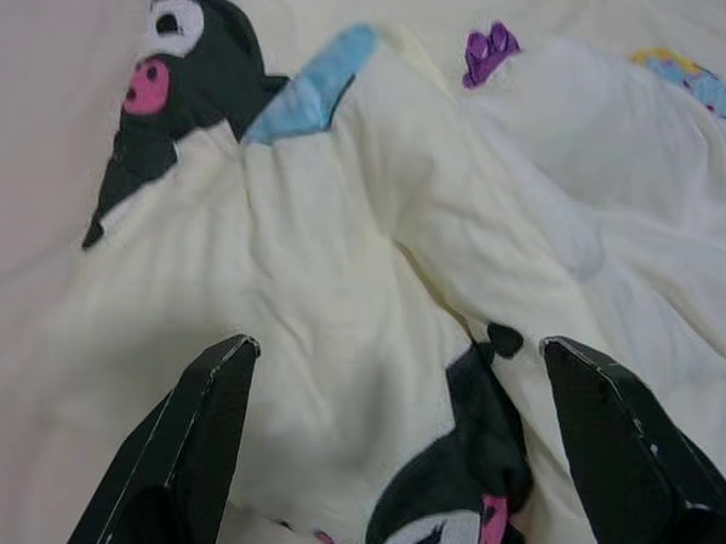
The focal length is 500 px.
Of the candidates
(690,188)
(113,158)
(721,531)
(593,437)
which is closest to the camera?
(721,531)

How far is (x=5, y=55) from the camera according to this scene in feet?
1.11

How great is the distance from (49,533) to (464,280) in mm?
242

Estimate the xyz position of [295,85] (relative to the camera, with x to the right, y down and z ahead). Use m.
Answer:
(-0.036, -0.097, 0.255)

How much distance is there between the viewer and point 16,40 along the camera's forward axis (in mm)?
345

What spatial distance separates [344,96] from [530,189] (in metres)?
0.11

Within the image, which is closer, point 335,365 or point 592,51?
point 335,365

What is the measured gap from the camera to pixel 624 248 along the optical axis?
384mm

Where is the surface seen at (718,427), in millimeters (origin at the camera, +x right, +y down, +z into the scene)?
(281, 123, 388)

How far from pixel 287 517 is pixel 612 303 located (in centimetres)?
26.7

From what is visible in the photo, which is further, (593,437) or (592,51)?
(592,51)

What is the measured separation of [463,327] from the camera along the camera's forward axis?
0.24m

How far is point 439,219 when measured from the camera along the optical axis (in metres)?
0.23

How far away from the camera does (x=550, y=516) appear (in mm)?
223

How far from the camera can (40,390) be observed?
23.2 centimetres

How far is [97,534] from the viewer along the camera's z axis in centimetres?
6.2

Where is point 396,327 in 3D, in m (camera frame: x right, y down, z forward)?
(0.016, 0.026, 0.231)

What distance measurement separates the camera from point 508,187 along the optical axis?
0.760ft

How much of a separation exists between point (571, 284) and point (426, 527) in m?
0.13

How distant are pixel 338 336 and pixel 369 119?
10.5 centimetres

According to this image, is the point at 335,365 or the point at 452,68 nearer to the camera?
the point at 335,365

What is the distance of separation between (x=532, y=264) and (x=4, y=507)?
28.4 centimetres

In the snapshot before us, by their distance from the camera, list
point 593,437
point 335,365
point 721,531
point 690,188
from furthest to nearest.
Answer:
point 690,188 > point 335,365 > point 593,437 > point 721,531
